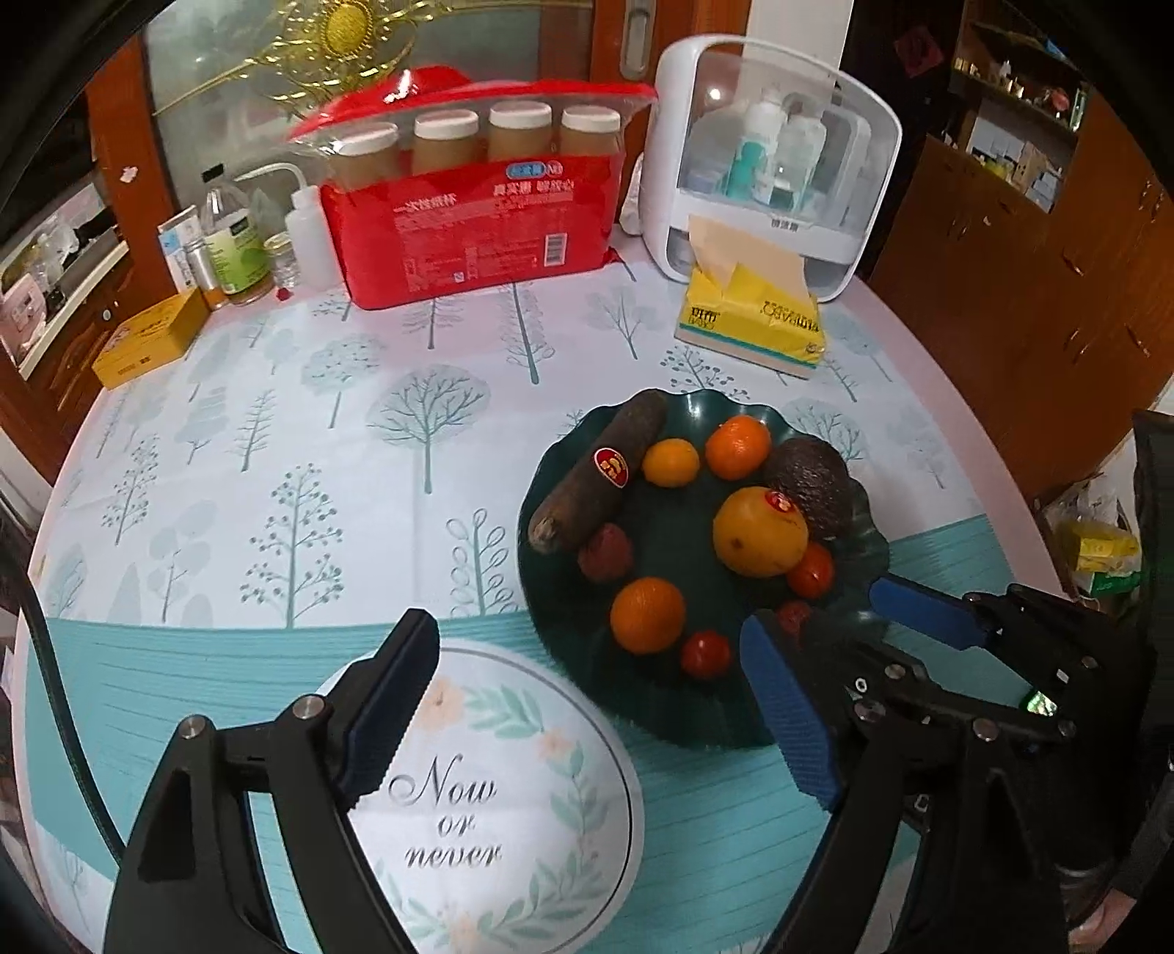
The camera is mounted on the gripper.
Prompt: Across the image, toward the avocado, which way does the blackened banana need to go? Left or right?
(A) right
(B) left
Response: A

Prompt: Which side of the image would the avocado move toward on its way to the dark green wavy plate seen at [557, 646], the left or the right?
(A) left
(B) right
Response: A

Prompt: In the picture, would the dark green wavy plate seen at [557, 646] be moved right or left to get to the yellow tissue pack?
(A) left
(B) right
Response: B

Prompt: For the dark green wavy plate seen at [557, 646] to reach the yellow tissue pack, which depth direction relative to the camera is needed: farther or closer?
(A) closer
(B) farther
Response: B

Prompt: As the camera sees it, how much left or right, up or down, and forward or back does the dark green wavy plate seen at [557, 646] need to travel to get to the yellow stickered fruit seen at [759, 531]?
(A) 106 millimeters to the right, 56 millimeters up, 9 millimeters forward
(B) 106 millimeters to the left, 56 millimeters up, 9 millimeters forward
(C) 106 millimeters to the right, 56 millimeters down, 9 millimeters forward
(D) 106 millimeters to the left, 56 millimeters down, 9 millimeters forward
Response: A

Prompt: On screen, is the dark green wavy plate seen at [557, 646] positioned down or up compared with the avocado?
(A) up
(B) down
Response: B

